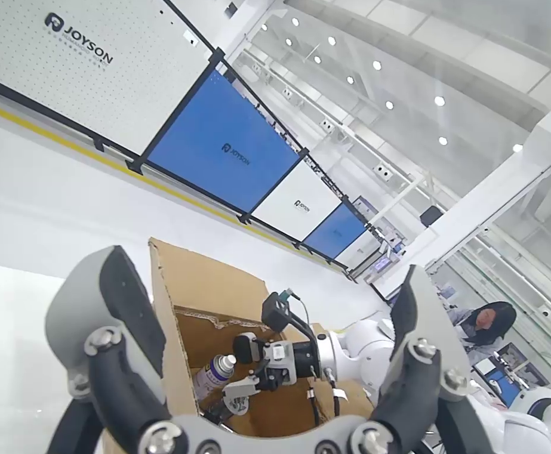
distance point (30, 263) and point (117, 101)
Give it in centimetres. Roughly 140.8 cm.
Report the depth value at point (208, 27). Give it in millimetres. Roughly 7028 mm.
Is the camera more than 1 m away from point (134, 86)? Yes.
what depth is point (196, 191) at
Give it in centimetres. Roughly 292.6 cm.
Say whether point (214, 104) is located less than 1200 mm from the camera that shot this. No.
